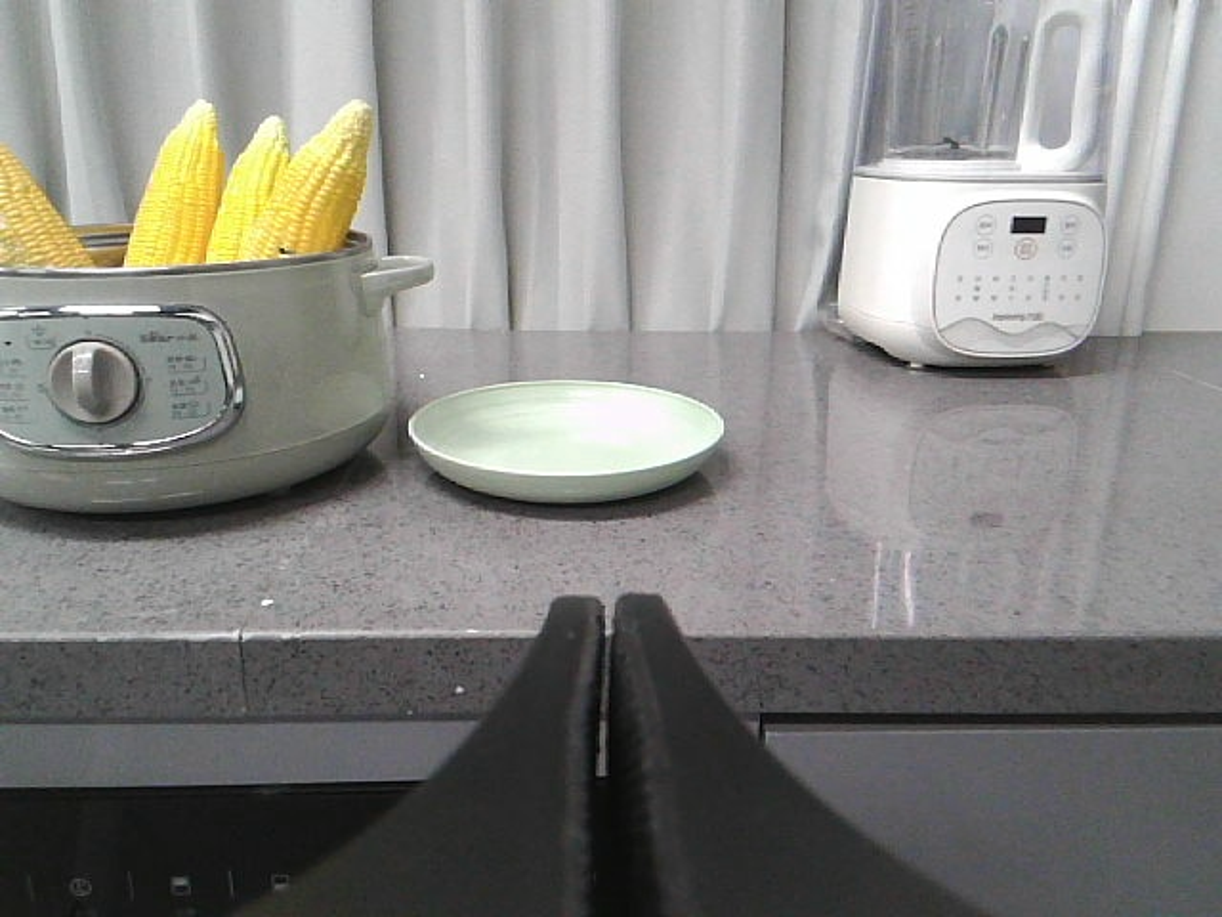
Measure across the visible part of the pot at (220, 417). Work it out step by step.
Actual size: about 12.0 cm
Edge pixels: (204, 266), (229, 500)
Size in pixels = sqrt((229 - 204)^2 + (500 - 266)^2) = 235 px
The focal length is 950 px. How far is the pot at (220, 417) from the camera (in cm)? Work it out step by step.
Depth = focal length * actual size / size in pixels = 950 * 12.0 / 235 = 48.5 cm
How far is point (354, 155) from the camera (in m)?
0.522
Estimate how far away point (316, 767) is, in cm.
42.0
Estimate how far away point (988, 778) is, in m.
0.438
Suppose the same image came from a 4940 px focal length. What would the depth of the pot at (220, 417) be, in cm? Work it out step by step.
Depth = focal length * actual size / size in pixels = 4940 * 12.0 / 235 = 252.3 cm
